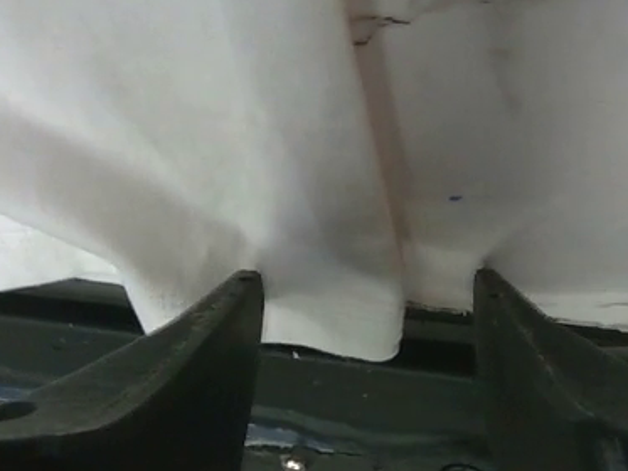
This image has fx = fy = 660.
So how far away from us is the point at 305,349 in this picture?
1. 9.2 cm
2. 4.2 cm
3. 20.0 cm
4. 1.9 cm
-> 3.
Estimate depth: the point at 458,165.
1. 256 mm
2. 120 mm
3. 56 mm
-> 2.
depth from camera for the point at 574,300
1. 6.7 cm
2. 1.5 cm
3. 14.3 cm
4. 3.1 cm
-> 3.
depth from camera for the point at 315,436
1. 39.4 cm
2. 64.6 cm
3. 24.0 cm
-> 3.
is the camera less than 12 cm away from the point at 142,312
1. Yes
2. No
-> 2.
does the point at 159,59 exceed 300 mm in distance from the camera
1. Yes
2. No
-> 2.
